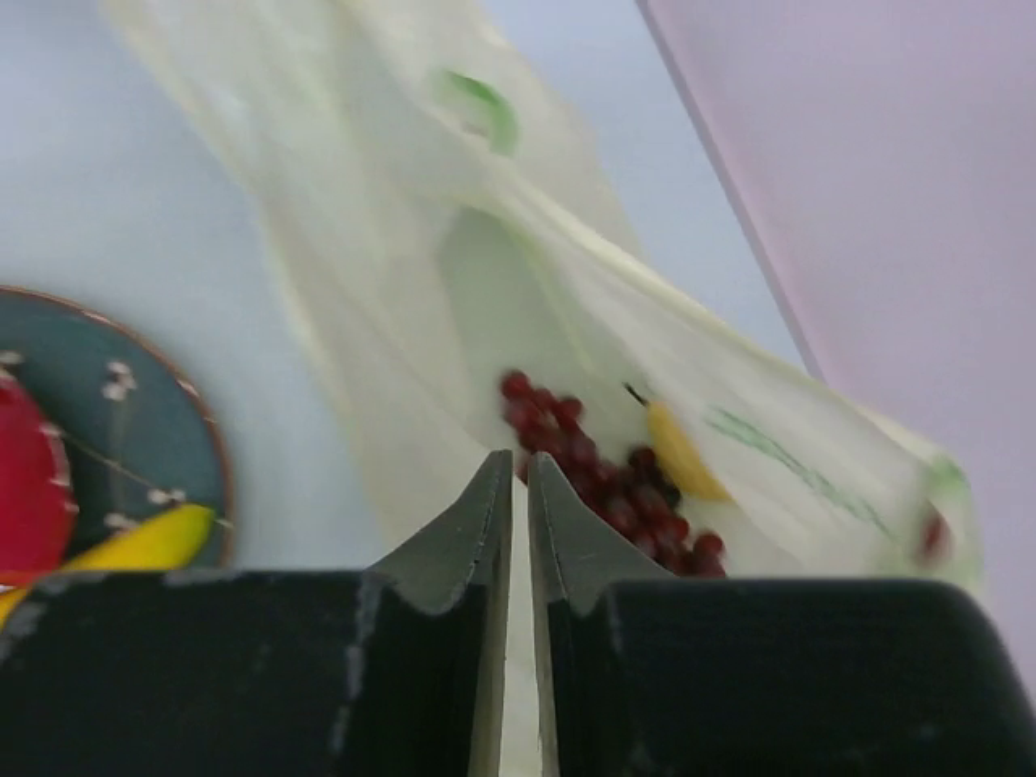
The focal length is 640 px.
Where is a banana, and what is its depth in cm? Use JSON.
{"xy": [682, 462], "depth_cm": 41.5}
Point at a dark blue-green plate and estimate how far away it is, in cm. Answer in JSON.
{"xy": [146, 452], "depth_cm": 30.9}
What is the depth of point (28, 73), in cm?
33.4
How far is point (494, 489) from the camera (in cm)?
11.6
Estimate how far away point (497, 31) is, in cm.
48.3
